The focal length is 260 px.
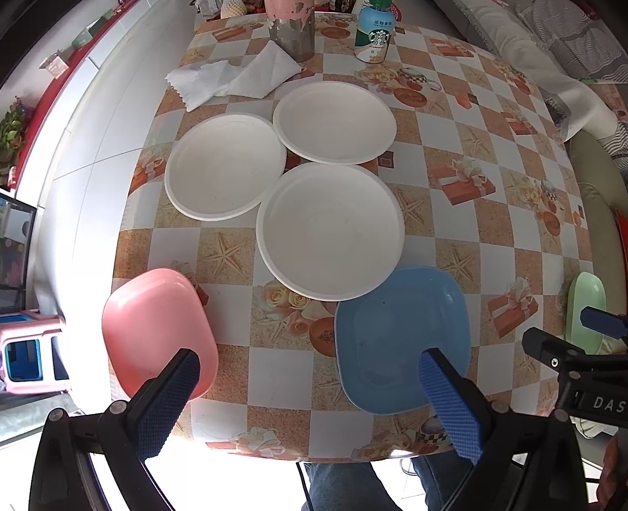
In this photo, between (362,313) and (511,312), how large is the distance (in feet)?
0.673

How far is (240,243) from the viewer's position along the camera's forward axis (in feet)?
0.866

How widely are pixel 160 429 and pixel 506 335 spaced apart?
1.146ft

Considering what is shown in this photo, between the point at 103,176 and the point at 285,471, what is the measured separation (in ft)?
4.785

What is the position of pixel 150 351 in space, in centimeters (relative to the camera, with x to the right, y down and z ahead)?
(-18.1, 10.3, 23.1)

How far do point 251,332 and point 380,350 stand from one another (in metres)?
0.130

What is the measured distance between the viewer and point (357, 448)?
220mm

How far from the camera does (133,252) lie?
25.8 cm

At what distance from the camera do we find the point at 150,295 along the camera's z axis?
24.1cm

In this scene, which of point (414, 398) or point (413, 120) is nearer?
point (414, 398)

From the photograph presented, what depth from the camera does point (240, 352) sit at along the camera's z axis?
0.243 m

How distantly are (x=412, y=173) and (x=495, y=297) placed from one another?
18.0 centimetres

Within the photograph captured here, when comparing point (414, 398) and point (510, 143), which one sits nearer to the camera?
point (414, 398)

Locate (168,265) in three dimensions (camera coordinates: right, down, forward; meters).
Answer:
(-0.161, 0.008, 0.258)

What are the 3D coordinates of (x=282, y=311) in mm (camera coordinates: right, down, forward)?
(-31, 55, 252)

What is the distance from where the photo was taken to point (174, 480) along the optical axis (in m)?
0.645

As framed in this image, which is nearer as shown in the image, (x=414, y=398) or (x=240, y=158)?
(x=414, y=398)

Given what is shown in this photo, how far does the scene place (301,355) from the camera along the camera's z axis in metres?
0.244

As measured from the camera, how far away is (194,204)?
247 mm

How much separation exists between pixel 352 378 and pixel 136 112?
1446 mm

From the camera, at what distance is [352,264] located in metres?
0.244
